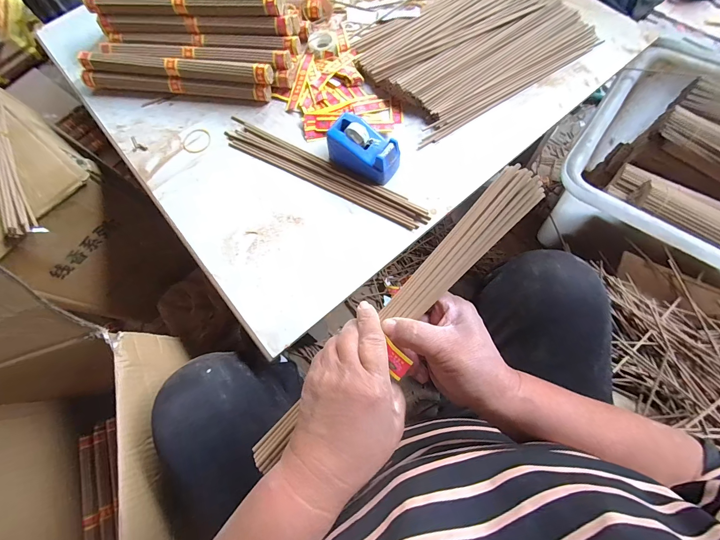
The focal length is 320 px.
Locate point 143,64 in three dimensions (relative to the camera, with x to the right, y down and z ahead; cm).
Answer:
(-35.3, -33.5, 52.3)

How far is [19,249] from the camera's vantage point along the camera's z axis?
20.66 inches

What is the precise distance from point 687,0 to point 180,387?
6.057 feet

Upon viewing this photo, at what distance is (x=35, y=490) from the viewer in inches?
22.00

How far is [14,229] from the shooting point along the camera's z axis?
48.9 centimetres

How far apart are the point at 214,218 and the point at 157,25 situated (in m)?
0.346

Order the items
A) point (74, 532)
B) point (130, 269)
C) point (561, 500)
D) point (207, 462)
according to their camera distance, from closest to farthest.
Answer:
point (561, 500) → point (207, 462) → point (74, 532) → point (130, 269)

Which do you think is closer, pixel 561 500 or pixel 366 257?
pixel 561 500

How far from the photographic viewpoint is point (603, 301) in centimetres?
38.1

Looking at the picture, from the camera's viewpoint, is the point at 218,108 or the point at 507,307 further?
the point at 218,108

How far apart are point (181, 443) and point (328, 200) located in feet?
1.102

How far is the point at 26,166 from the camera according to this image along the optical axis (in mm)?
535

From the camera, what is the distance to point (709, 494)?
208 mm

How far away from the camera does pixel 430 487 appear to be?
0.209 m

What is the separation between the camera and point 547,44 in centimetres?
52.0

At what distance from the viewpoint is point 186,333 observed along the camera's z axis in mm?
787

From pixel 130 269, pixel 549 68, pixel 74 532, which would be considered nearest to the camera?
pixel 549 68

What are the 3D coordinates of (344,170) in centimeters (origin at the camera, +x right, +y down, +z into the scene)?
(-2.2, -14.4, 46.3)

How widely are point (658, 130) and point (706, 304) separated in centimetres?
35.8

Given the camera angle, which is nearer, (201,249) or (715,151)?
(201,249)

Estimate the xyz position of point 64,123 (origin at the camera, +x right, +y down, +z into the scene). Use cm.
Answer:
(-86.3, -42.6, 93.3)

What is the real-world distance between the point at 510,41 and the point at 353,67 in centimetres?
25.7

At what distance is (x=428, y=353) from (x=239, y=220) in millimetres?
336
